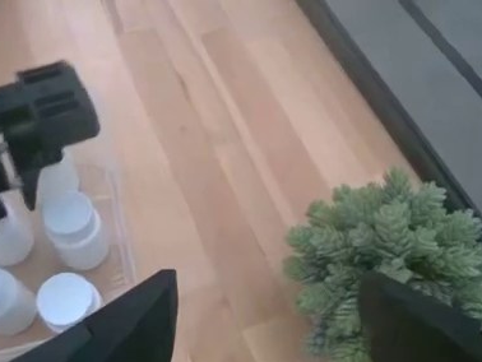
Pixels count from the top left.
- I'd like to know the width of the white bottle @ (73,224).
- Approx. 4.0 cm
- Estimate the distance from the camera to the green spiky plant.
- Approx. 24.6 cm
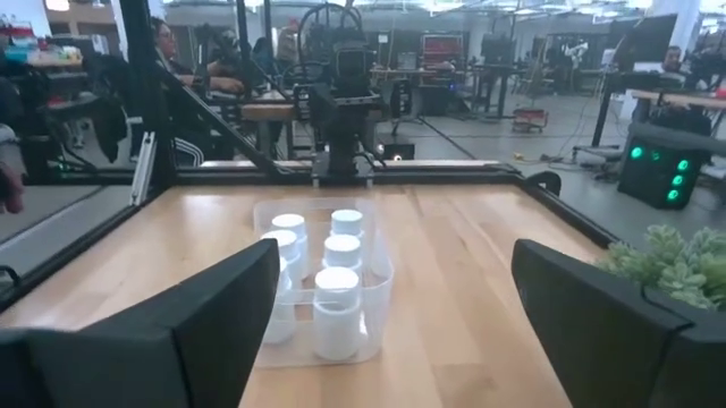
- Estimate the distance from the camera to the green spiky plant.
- Approx. 21.3 cm
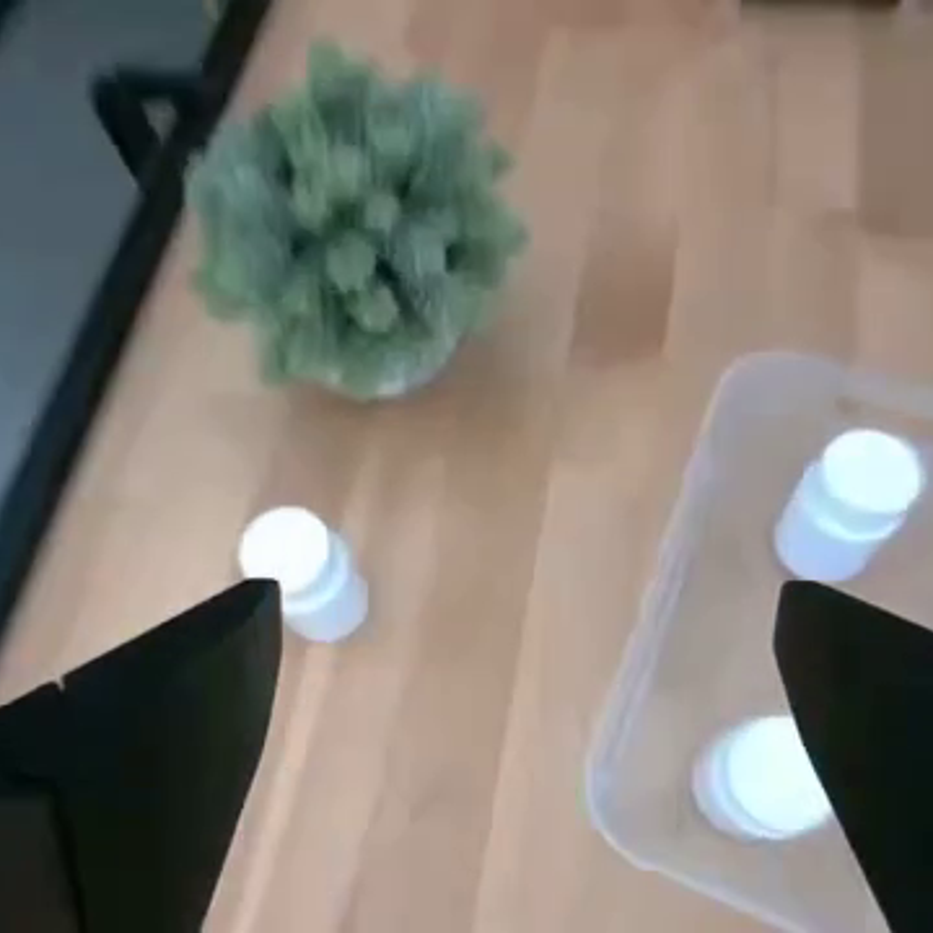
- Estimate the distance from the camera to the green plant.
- Approx. 32.9 cm
